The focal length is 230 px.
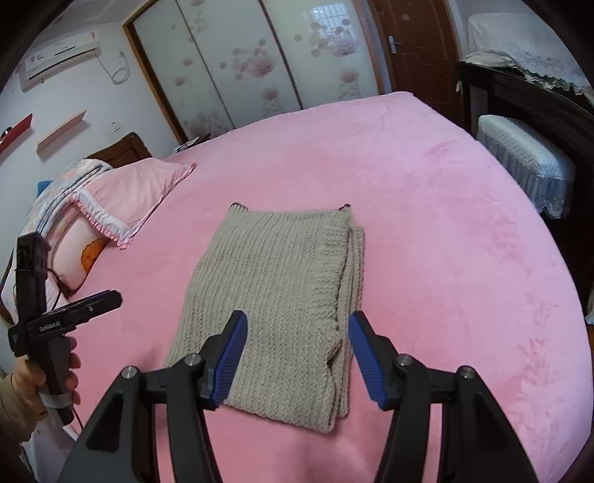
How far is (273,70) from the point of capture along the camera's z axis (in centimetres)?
142.3

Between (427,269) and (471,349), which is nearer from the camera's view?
(471,349)

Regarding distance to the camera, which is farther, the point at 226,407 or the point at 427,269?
the point at 427,269

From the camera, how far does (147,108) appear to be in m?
1.503

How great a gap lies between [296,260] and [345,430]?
0.781ft

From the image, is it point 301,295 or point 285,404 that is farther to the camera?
point 301,295

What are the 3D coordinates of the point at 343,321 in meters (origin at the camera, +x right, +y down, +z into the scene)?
(0.056, 0.079, 0.254)

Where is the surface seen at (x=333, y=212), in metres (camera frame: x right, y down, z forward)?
(0.062, -0.068, 0.365)

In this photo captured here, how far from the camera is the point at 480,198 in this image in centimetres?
30.3

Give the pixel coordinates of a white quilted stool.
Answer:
(524,160)

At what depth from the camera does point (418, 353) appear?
0.666ft

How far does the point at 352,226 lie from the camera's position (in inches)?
13.53

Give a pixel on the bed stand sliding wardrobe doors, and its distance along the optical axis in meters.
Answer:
(238,71), 1.438 meters

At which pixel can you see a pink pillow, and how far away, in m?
[137,193], 0.775 m

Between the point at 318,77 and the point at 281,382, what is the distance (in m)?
2.004

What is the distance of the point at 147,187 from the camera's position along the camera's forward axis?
32.40 inches

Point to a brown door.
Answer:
[416, 48]

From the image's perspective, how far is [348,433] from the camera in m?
0.171

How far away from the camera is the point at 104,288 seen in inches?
20.83

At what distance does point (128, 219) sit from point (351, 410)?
91.0 cm

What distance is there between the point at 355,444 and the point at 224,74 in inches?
90.93
